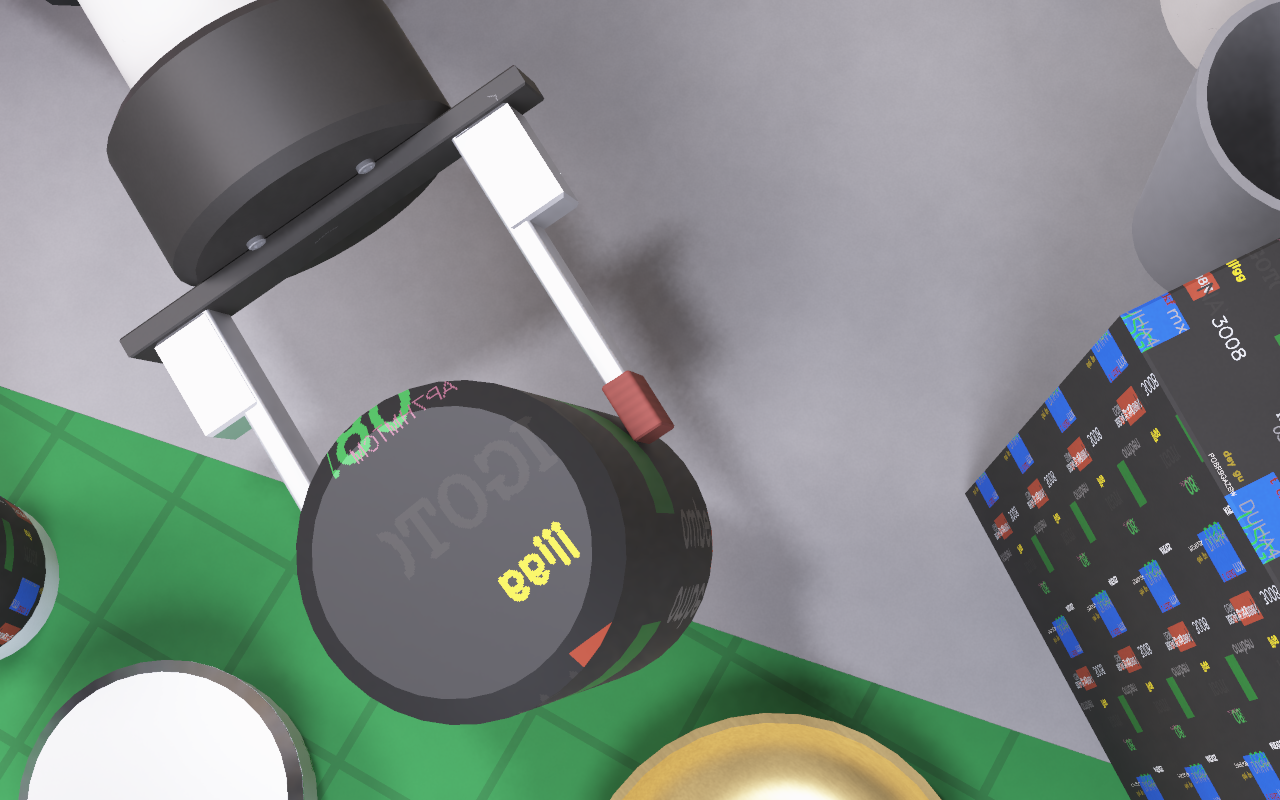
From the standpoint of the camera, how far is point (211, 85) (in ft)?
1.496

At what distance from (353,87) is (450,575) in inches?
5.00

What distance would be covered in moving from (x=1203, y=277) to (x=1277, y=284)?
16 mm

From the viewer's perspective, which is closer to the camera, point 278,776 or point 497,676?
point 497,676

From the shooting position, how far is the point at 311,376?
635 mm

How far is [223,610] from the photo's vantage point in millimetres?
618

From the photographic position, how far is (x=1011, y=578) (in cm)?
61.8

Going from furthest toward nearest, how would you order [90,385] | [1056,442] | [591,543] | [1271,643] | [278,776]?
[90,385] > [278,776] > [1056,442] > [1271,643] > [591,543]

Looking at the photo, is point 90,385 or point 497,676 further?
point 90,385

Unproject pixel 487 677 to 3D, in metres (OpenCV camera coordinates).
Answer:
(-0.032, 0.058, 0.405)

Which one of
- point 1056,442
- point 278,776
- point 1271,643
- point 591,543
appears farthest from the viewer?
point 278,776

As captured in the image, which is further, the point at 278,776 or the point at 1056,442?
the point at 278,776

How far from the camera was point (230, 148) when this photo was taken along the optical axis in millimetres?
454

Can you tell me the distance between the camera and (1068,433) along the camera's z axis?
1.635 ft

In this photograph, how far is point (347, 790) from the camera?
1.982 feet

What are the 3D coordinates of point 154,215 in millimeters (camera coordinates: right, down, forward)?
(-119, -45, 473)

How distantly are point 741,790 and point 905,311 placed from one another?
0.167 meters

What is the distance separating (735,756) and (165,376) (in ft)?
0.735

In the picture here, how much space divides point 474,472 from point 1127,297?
1.020 ft

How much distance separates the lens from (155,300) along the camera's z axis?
25.25 inches

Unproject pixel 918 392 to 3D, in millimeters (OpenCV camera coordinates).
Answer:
(92, -2, 635)

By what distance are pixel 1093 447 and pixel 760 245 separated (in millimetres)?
189

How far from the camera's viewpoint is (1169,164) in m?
0.581
